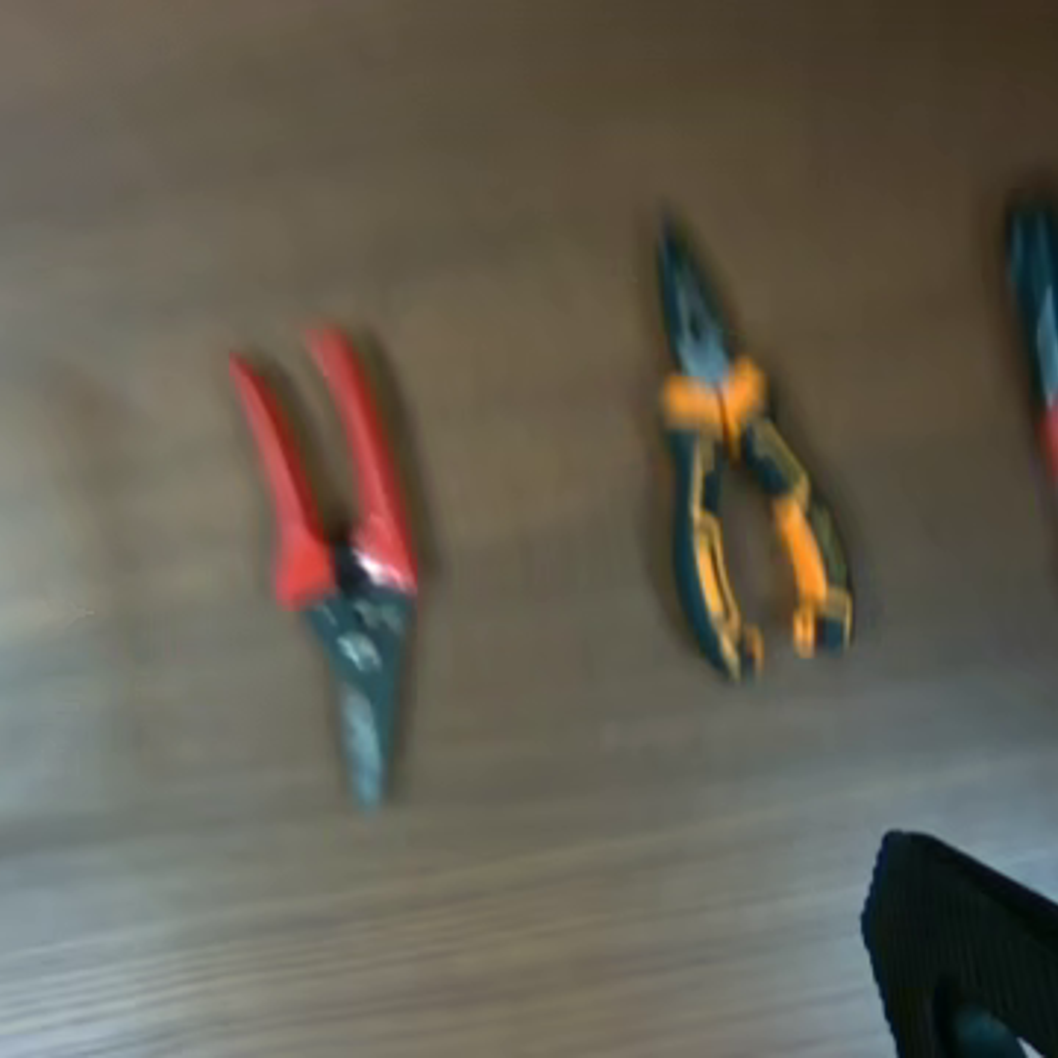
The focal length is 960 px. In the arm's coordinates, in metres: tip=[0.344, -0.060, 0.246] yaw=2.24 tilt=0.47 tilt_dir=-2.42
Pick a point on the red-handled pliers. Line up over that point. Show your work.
Red-handled pliers: pixel (342, 574)
Spot straight below the gripper: (429, 651)
Offset right in the picture ≈ -0.031 m
Offset up in the picture ≈ 0.028 m
Picture right, in the arm's axes = (cos(yaw), sin(yaw)) = (cos(2.24), sin(2.24)) = (-0.620, 0.784)
Picture up, in the arm's axes = (-sin(yaw), cos(yaw)) = (-0.784, -0.620)
Move = offset right × picture right + offset up × picture up = -0.031 × (-0.620, 0.784) + 0.028 × (-0.784, -0.620) = (-0.003, -0.042) m
New position = tip + move = (0.344, -0.060) + (-0.003, -0.042) = (0.341, -0.102) m
Length of the move = √((-0.003)² + (-0.042)²) = 0.042 m
Lined up before moving (within 0.02 m)? 0.042 ≥ 0.02, so no
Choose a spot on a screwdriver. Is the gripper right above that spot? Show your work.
Screwdriver: pixel (1041, 233)
Spot straight below the gripper: (429, 651)
Offset right in the picture ≈ 0.215 m
Offset up in the picture ≈ 0.150 m
Picture right, in the arm's axes = (cos(yaw), sin(yaw)) = (cos(2.24), sin(2.24)) = (-0.620, 0.784)
Picture up, in the arm's axes = (-sin(yaw), cos(yaw)) = (-0.784, -0.620)
Move = offset right × picture right + offset up × picture up = 0.215 × (-0.620, 0.784) + 0.150 × (-0.784, -0.620) = (-0.251, 0.076) m
New position = tip + move = (0.344, -0.060) + (-0.251, 0.076) = (0.093, 0.016) m
Length of the move = √((-0.251)² + 0.076²) = 0.262 m
Lined up (within 0.02 m)? 0.262 ≥ 0.02, so no
